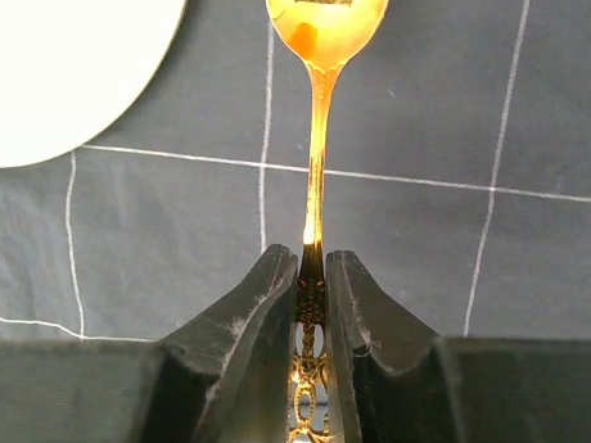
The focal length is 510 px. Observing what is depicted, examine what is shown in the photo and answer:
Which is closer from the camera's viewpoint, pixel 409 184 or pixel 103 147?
pixel 409 184

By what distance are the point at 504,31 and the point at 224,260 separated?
5.56 inches

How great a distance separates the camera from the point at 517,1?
163 millimetres

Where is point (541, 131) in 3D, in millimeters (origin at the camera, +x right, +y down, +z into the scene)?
(89, -32, 175)

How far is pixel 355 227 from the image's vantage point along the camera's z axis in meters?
0.20

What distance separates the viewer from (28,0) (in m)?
0.19

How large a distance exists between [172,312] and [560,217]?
0.554 feet

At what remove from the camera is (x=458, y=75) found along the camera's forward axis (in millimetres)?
175

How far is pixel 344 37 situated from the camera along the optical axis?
0.13 meters

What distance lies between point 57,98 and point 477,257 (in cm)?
17.9

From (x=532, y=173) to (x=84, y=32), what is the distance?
0.18m

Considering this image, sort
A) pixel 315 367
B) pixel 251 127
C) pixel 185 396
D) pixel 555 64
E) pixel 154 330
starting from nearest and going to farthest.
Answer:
pixel 185 396, pixel 315 367, pixel 555 64, pixel 251 127, pixel 154 330

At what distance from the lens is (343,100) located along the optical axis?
18.6 cm

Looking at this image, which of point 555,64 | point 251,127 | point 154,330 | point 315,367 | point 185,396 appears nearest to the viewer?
point 185,396

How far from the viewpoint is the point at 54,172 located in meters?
0.22

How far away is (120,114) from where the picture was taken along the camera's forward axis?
196 mm

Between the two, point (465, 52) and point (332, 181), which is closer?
point (465, 52)

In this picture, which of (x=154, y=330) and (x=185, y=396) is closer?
(x=185, y=396)

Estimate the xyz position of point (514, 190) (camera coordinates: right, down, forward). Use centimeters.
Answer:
(8.2, -1.2, 18.4)

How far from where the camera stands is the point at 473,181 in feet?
0.61

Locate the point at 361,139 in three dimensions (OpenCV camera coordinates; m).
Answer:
(0.025, -0.031, 0.190)

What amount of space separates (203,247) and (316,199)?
96 millimetres

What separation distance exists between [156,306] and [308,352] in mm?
123
